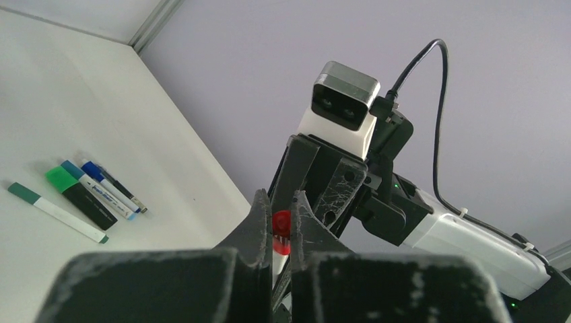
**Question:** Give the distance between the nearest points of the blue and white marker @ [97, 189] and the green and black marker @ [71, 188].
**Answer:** 1.7 cm.

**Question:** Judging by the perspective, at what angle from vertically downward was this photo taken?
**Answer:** 71°.

